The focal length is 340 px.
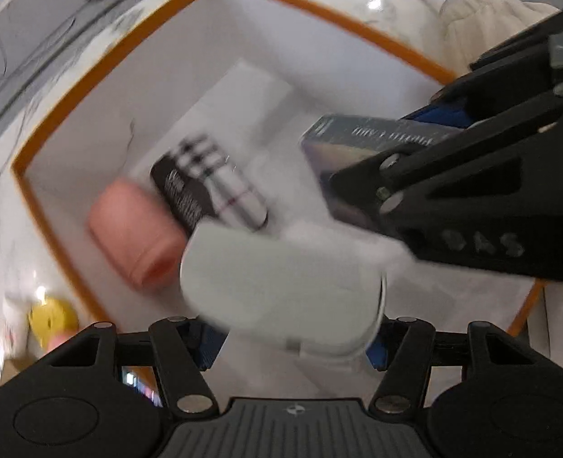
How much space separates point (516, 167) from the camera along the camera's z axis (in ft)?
0.176

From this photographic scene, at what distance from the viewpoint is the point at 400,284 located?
237 mm

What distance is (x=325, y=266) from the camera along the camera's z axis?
0.293 feet

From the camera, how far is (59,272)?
11.22 inches

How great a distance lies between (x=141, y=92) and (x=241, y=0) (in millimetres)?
108

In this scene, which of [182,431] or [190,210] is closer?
[182,431]

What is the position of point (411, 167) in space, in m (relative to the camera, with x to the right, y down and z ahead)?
(0.035, -0.017, 0.086)

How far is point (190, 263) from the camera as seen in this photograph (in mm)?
91

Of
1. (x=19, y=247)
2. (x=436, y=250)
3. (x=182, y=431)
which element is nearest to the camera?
(x=182, y=431)

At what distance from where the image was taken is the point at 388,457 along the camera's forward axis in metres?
0.045

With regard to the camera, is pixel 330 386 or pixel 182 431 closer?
pixel 182 431

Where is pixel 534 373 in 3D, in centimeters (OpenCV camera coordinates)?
(5.9, 3.4, 5.7)

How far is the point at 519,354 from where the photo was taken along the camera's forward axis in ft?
0.227

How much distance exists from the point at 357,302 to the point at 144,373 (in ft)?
0.347

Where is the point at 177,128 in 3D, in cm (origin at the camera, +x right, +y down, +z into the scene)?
(-9.8, -9.4, 29.9)

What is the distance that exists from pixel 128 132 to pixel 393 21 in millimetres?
296

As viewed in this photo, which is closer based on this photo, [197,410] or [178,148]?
[197,410]

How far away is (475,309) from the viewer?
0.722 feet

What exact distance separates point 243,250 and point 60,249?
14.3cm

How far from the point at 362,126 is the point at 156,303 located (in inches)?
7.30

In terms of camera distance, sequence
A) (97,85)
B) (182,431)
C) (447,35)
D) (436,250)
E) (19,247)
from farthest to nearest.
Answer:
(19,247), (447,35), (97,85), (436,250), (182,431)

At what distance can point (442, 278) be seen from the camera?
0.763 feet

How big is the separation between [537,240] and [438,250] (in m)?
0.031
